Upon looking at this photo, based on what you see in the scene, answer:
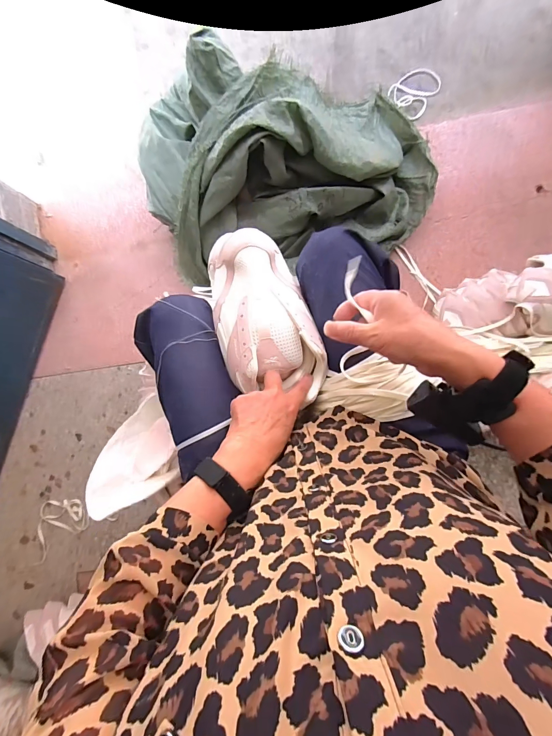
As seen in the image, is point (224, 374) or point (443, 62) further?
point (443, 62)

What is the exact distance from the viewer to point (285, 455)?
1.236ft

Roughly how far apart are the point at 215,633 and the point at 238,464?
0.16m

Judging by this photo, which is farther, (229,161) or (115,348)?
(115,348)

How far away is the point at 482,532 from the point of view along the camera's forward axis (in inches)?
8.18

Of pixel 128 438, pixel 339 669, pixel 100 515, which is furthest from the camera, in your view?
pixel 128 438

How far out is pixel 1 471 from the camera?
957 mm

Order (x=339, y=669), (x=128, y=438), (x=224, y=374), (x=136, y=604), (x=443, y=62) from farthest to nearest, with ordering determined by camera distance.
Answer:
(x=443, y=62) > (x=128, y=438) > (x=224, y=374) > (x=136, y=604) > (x=339, y=669)

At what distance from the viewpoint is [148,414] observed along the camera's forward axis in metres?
0.63

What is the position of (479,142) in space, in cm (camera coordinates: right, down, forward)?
(53.4, -58.9, 88.8)

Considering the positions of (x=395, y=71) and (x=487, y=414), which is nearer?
(x=487, y=414)

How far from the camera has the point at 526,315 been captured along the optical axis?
2.198 feet

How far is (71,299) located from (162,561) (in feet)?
3.00

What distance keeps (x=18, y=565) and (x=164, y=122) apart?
1.24m

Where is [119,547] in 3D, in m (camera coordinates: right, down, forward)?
(-0.129, 0.147, 0.279)

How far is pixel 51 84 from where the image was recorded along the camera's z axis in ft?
3.64

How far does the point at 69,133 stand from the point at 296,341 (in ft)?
3.75

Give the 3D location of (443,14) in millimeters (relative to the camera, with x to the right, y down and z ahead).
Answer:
(459, -967, 928)

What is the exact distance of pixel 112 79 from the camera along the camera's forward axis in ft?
3.51

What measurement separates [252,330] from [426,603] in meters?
0.32

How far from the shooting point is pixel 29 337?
2.968 ft

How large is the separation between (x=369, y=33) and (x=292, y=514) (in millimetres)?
1270

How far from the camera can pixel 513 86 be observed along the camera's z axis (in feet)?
2.92
